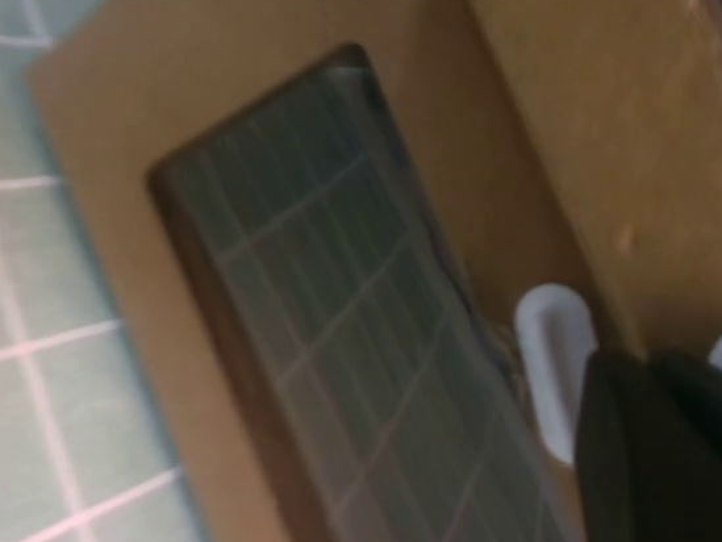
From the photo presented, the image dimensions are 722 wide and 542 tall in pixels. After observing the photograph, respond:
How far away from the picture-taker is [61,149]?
9.06 inches

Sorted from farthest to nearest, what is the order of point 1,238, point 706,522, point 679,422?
1. point 1,238
2. point 679,422
3. point 706,522

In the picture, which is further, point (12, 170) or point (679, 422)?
point (12, 170)

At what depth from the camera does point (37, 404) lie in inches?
8.77

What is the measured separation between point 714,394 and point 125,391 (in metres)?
0.187

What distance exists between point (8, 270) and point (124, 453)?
63 millimetres

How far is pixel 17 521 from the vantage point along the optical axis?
0.677ft

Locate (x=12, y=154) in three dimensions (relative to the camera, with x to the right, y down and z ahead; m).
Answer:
(-0.106, -0.036, 0.241)

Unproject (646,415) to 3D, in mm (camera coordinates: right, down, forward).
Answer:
(29, 15, 82)

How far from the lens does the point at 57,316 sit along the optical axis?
0.235 m

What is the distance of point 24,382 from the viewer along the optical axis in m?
0.222

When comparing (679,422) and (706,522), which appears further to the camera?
(679,422)

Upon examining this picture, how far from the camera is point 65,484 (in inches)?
8.65

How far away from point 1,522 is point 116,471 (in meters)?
0.035

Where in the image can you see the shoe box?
(610,70)

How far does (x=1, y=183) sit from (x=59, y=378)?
0.200ft

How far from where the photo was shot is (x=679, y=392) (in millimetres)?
95

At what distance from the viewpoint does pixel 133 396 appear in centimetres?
24.3
